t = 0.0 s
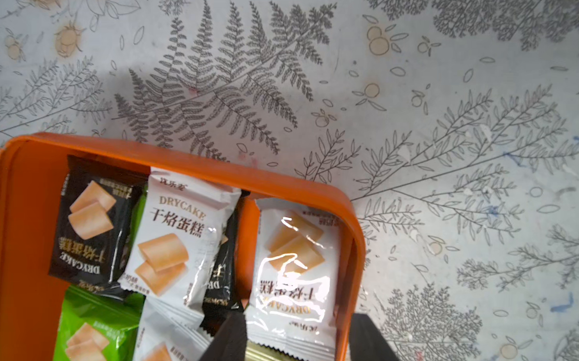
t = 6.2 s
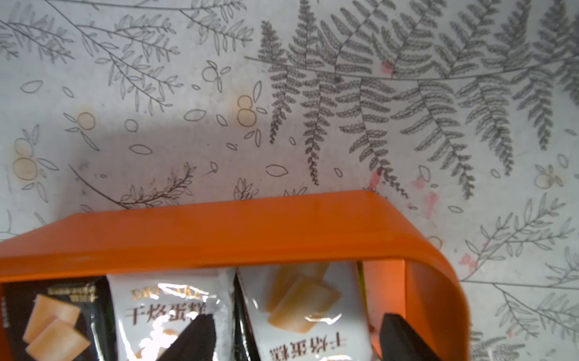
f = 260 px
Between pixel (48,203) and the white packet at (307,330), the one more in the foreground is the white packet at (307,330).
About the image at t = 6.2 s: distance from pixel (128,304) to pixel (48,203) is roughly 8 centimeters
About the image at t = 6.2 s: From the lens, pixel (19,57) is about 13 centimeters away.
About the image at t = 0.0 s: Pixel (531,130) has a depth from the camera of 14 centimeters.
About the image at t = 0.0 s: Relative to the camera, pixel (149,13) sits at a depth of 17 centimeters.
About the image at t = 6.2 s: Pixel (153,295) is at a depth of 10 centimeters.
